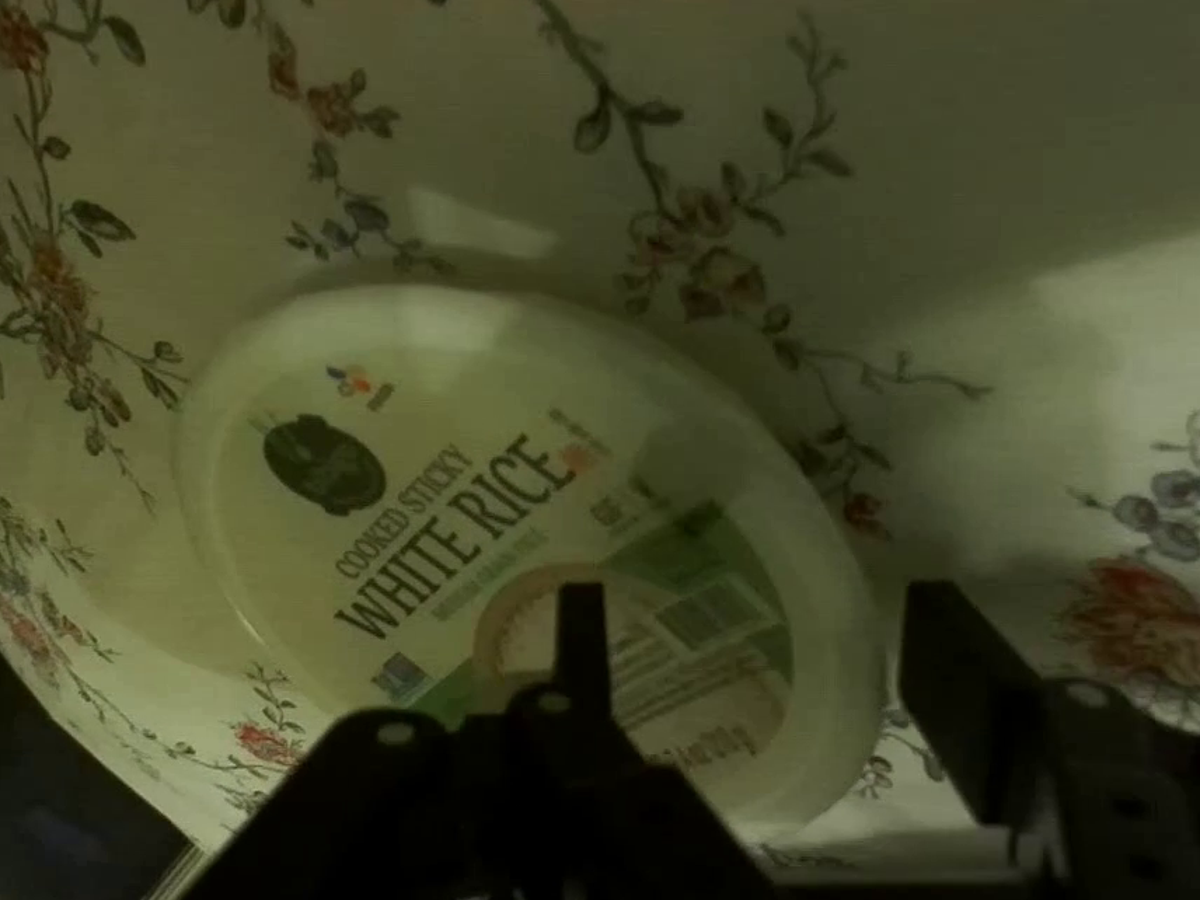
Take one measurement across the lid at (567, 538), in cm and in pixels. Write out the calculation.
Real size ≈ 13.5 cm
Edge pixels: (178, 430), (879, 626)
Size in the image = √((879 - 178)² + (626 - 430)²) = 728 px
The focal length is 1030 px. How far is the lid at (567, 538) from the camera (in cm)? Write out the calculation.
Depth = focal length · real size / size in the image = 1030 · 13.5 / 728 = 19.1 cm
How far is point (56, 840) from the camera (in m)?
0.733
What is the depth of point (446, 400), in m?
0.166
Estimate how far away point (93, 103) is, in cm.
18.7
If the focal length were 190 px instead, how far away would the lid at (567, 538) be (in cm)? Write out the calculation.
Depth = focal length · real size / size in the image = 190 · 13.5 / 728 = 3.5 cm
